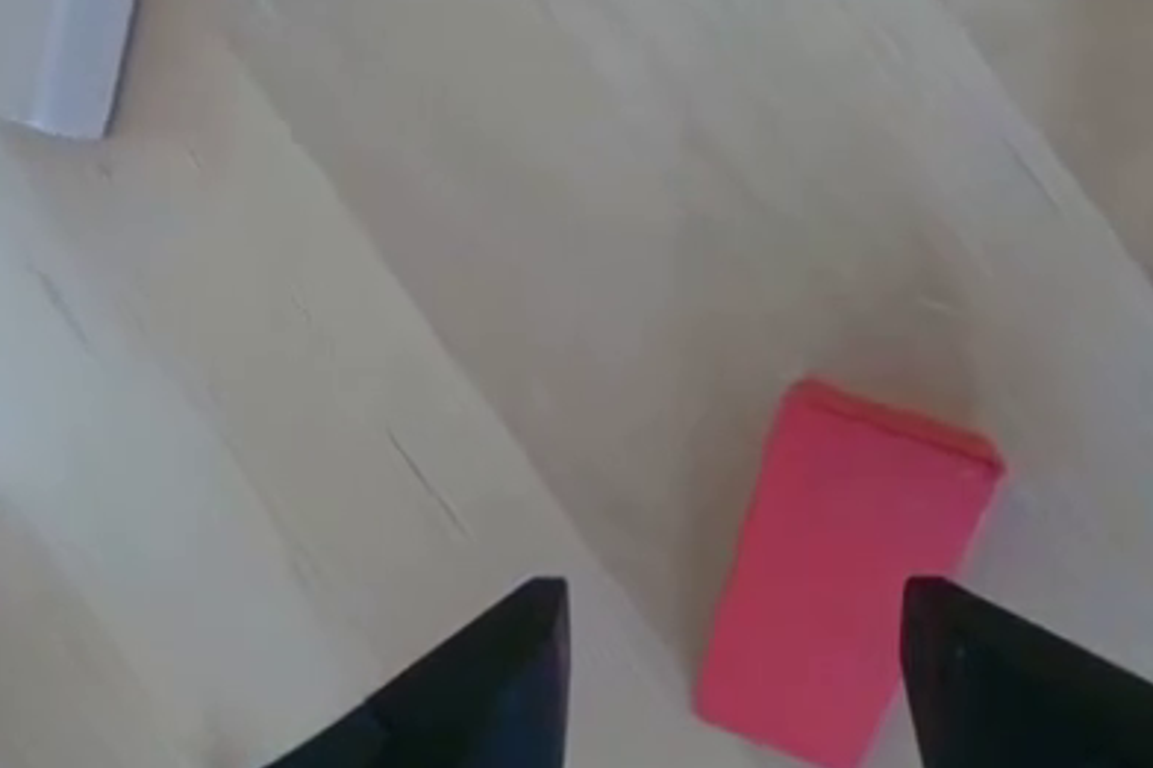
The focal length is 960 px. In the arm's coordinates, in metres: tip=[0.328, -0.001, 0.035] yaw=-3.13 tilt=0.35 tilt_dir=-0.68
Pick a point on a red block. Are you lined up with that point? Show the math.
Red block: at (875, 492)
Going straight down, the gripper lands at: (798, 553)
Error right in the image ≈ 0.011 m
Error up in the image ≈ 0.010 m
Image right, in the arm's axes = (cos(yaw), sin(yaw)) = (cos(-3.13), sin(-3.13)) = (-1.000, -0.012)
Image up, in the arm's axes = (-sin(yaw), cos(yaw)) = (0.012, -1.000)
Move = error right × image right + error up × image up = 0.011 × (-1.000, -0.012) + 0.010 × (0.012, -1.000) = (-0.011, -0.010) m
Target = tip + move = (0.328, -0.001) + (-0.011, -0.010) = (0.317, -0.011) m
Distance to move = √((-0.011)² + (-0.010)²) = 0.015 m
Lined up (within 0.02 m)? 0.015 < 0.02, so yes
